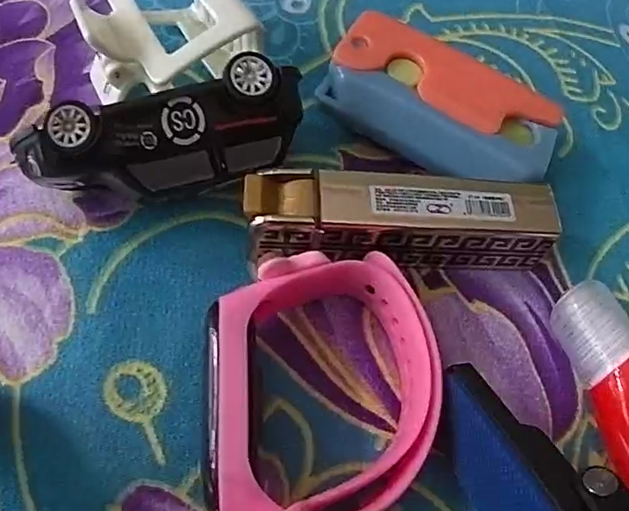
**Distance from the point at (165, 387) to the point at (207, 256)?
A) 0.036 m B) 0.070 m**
A

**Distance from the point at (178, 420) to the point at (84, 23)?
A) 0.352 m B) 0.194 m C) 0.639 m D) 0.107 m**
D

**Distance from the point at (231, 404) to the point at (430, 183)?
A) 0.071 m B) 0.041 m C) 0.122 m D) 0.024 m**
A

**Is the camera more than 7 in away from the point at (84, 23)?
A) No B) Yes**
A

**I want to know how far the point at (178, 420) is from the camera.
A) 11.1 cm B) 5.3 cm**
A

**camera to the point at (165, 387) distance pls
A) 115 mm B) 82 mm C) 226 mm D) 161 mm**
A

